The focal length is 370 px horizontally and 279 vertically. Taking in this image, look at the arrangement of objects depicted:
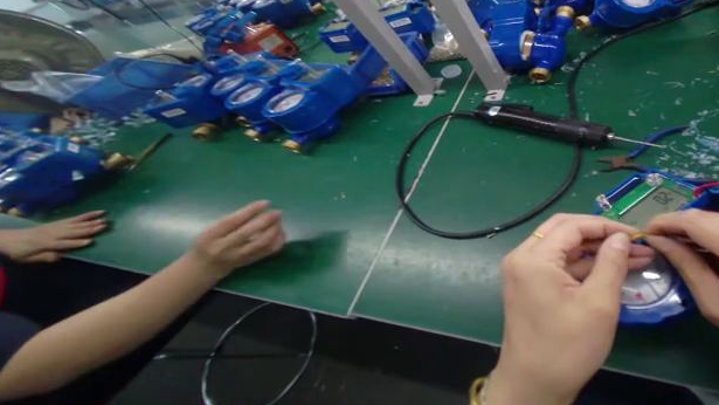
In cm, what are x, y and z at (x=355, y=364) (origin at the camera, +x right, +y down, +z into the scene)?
(2.3, 54.8, 122.8)

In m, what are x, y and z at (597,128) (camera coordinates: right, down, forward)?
(0.253, -0.099, 0.345)

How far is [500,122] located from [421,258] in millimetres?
241

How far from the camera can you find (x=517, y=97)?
486mm

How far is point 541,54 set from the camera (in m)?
0.44

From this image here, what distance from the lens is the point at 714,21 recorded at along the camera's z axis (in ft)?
1.21

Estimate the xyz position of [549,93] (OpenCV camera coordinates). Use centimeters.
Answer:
(25.8, -20.0, 46.0)

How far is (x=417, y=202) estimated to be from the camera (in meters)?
0.49

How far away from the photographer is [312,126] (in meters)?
0.64

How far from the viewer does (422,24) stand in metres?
0.64

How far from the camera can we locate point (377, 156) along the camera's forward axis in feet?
1.91

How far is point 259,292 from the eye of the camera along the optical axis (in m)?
0.57

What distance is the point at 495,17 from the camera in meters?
0.50

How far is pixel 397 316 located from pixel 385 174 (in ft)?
0.76

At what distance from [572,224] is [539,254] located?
0.04 metres
